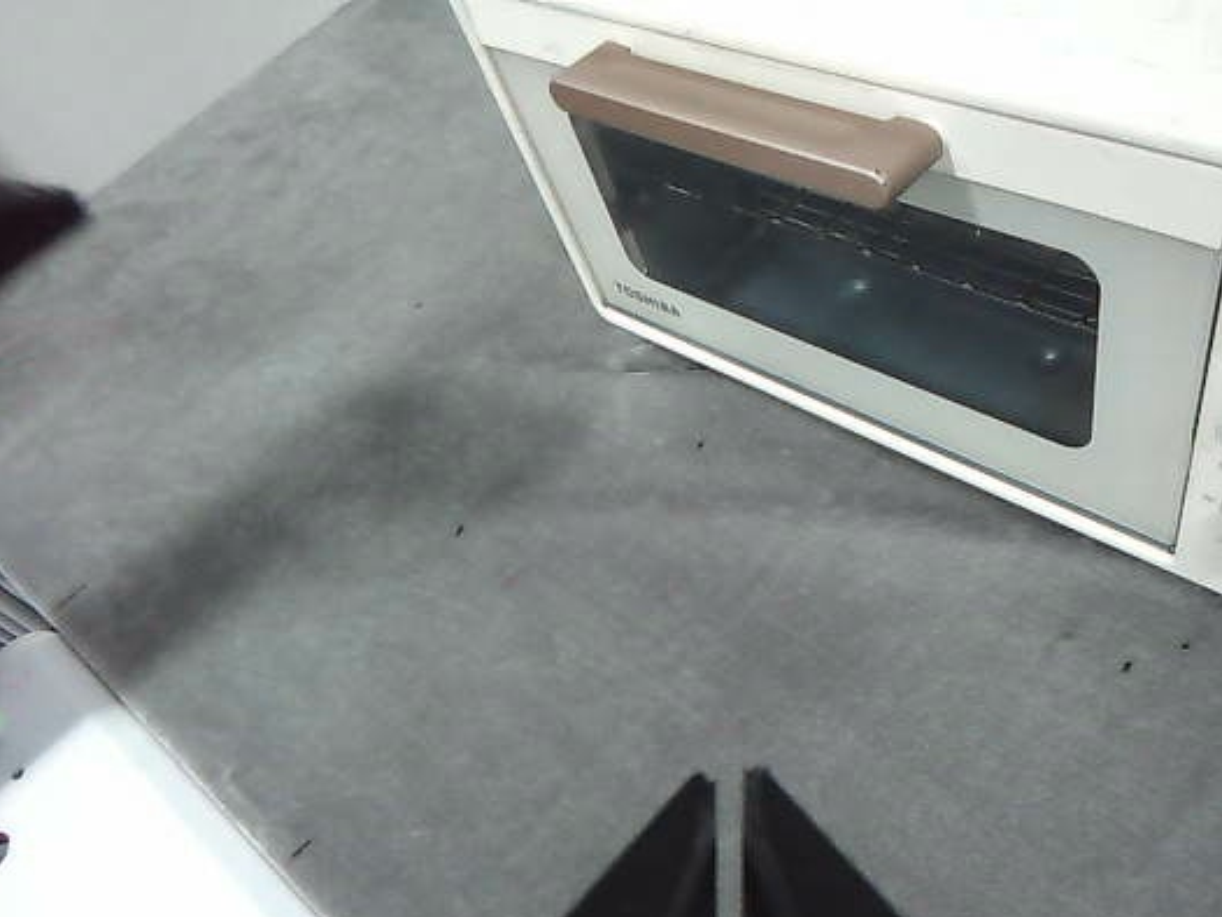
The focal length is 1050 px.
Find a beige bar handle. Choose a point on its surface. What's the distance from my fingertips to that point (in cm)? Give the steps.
Where the fingertips would meet: pixel (732, 807), depth ≈ 12.3 cm
Beige bar handle: pixel (836, 152), depth ≈ 29.7 cm
Ahead = object depth - fingertip depth = 29.7 - 12.3 = 17.4 cm
Right of the fingertips ≈ 3.1 cm
Down from the fingertips ≈ -14.3 cm
Total distance = √(ahead² + right² + down²) = √(17.4² + 3.1² + (-14.3)²) = 22.7 cm
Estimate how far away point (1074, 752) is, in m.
0.38
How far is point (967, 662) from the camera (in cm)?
40.5
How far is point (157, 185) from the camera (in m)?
0.75
